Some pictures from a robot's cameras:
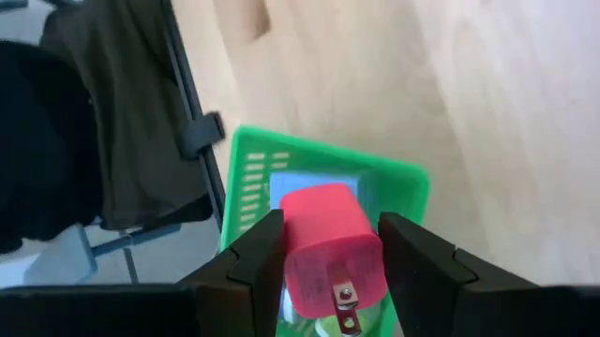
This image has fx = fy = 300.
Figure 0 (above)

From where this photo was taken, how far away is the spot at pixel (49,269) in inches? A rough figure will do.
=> 21 in
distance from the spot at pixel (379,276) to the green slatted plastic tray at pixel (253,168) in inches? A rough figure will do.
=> 4 in
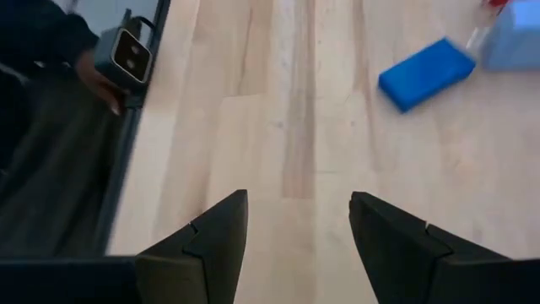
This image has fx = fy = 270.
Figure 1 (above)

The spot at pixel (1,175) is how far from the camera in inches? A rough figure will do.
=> 15 in
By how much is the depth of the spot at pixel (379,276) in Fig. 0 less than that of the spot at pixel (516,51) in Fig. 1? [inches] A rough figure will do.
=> 4 in
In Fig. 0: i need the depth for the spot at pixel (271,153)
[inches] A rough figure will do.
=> 7 in
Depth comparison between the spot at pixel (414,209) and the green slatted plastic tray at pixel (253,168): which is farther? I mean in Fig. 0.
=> the green slatted plastic tray at pixel (253,168)
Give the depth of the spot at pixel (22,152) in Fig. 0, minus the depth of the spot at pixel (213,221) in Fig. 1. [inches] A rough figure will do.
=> 13 in
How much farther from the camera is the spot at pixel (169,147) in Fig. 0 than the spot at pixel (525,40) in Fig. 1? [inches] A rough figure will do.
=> 11 in
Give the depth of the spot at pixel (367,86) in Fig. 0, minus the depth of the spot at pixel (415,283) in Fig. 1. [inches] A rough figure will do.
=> 5 in
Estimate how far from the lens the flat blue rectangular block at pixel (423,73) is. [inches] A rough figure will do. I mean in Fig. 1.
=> 8 in
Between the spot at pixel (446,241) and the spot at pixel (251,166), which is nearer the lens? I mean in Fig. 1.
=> the spot at pixel (446,241)
